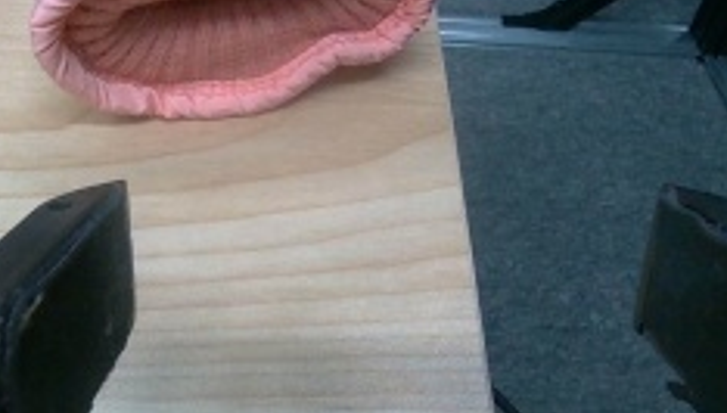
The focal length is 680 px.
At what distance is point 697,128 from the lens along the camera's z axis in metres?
1.14

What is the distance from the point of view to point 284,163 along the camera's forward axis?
16.6 centimetres

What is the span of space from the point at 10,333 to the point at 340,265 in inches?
3.56

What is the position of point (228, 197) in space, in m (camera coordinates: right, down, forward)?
(-0.032, -0.002, 0.157)

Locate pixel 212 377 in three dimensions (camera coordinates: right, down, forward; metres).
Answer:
(-0.029, 0.032, 0.128)

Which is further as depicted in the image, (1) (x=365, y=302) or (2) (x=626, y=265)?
(2) (x=626, y=265)

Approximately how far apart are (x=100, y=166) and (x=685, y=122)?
1.17 meters

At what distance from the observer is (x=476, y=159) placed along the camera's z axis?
1057 millimetres

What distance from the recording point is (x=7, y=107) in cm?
17.3

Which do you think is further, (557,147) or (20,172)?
(557,147)

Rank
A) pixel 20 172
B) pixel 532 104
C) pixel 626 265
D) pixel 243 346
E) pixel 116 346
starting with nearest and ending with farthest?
pixel 116 346 < pixel 243 346 < pixel 20 172 < pixel 626 265 < pixel 532 104

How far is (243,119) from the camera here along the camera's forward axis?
17.5 centimetres

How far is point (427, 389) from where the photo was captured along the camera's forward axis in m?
0.13

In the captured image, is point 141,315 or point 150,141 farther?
point 150,141

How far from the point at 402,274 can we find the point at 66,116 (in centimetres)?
9.8

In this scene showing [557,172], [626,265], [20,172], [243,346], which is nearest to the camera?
[243,346]

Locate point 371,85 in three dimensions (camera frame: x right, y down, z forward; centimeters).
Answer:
(0.2, -3.4, 18.8)

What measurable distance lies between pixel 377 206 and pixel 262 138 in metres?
0.04

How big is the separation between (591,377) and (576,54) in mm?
656

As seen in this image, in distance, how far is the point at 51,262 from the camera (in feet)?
0.23

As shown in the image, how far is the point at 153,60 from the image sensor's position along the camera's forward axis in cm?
16.5

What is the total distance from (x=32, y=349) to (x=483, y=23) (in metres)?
1.32

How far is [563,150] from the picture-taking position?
42.79 inches
